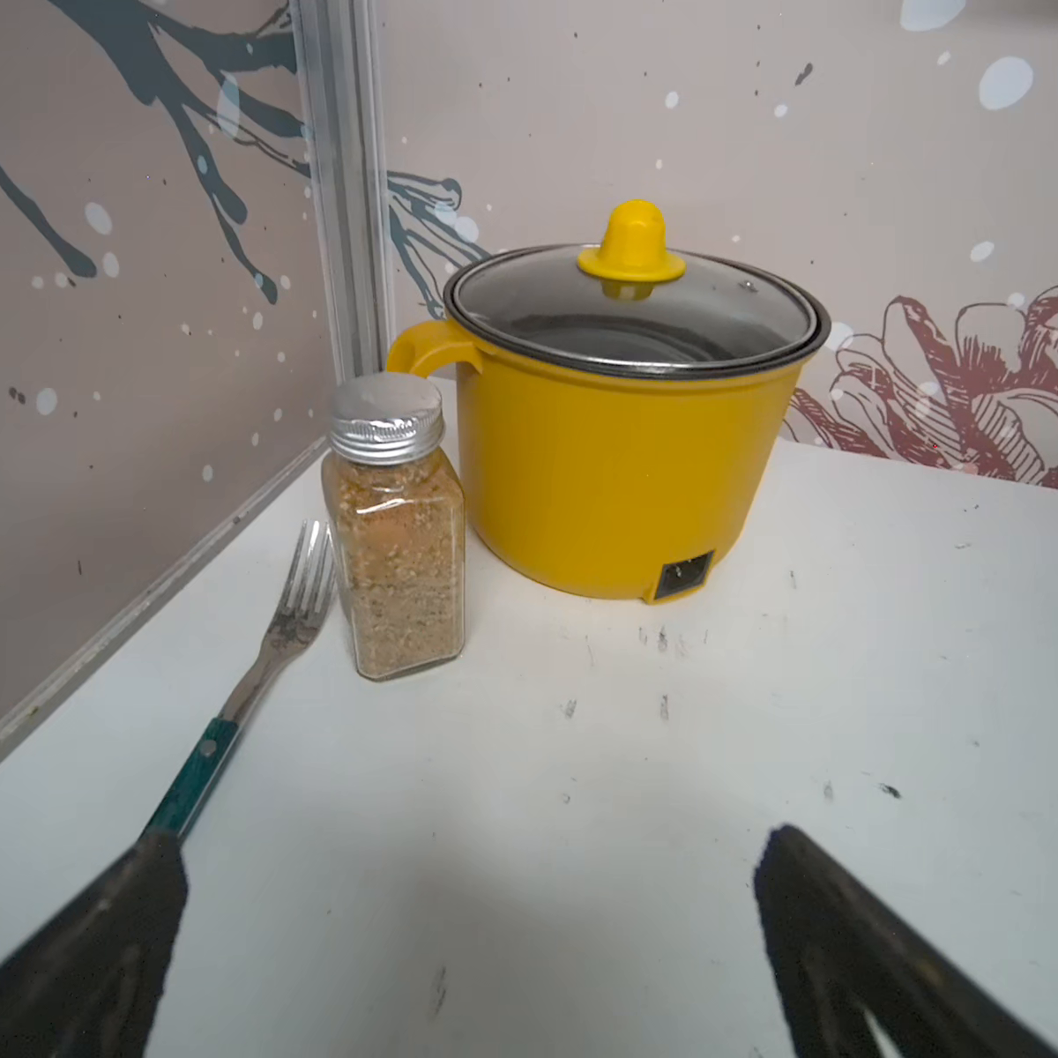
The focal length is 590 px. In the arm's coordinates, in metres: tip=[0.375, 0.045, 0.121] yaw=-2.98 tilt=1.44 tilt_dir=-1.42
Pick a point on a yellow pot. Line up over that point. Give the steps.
Yellow pot: pixel (614, 460)
Spot straight below the gripper: below the image
Offset right in the image ≈ 0.062 m
Offset up in the image ≈ 0.162 m
Image right, in the arm's axes = (cos(yaw), sin(yaw)) = (cos(-2.98), sin(-2.98)) = (-0.987, -0.161)
Image up, in the arm's axes = (-sin(yaw), cos(yaw)) = (0.161, -0.987)
Move = offset right × image right + offset up × image up = 0.062 × (-0.987, -0.161) + 0.162 × (0.161, -0.987) = (-0.035, -0.170) m
New position = tip + move = (0.375, 0.045) + (-0.035, -0.170) = (0.340, -0.125) m
Length of the move = √((-0.035)² + (-0.170)²) = 0.174 m
Lined up before moving (within 0.02 m)? 0.174 ≥ 0.02, so no
